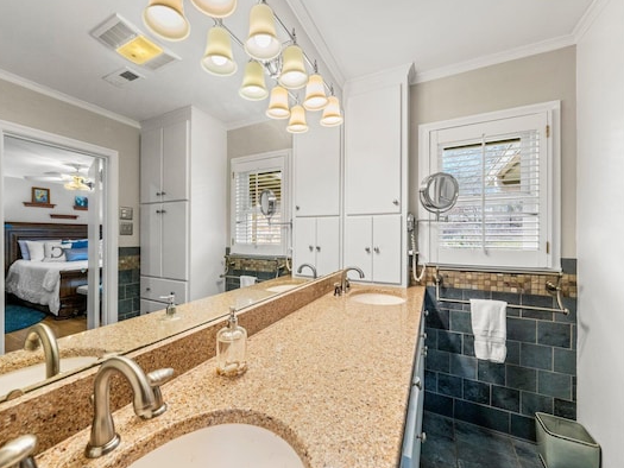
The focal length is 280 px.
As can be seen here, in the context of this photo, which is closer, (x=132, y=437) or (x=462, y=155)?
(x=132, y=437)

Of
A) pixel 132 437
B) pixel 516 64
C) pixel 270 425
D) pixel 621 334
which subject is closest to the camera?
pixel 132 437

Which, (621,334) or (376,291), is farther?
(376,291)

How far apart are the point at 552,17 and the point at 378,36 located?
0.89 meters

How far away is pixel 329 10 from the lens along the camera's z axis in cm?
143

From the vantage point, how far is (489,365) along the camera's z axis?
188cm

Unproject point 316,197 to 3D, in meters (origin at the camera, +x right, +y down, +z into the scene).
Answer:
(0.01, -0.22, 1.72)

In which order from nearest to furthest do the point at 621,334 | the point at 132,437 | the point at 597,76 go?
the point at 132,437 → the point at 621,334 → the point at 597,76

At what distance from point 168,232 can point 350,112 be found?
1655 mm

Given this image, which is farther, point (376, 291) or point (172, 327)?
point (376, 291)

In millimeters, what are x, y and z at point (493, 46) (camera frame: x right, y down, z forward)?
(1097, -1146, 1840)

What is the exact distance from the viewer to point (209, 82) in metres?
0.89

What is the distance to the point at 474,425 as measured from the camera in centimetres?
188

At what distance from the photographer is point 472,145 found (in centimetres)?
197

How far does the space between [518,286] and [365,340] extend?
1351 millimetres

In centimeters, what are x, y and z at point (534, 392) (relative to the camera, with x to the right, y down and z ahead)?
(133, 96, 178)

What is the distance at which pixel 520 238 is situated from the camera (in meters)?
1.84

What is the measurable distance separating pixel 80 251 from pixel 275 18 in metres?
1.13

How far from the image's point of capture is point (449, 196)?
6.20 feet

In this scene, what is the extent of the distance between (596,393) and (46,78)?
7.98ft

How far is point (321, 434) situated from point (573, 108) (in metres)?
2.24

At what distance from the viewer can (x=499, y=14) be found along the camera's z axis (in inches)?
62.6

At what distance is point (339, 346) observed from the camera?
933 millimetres
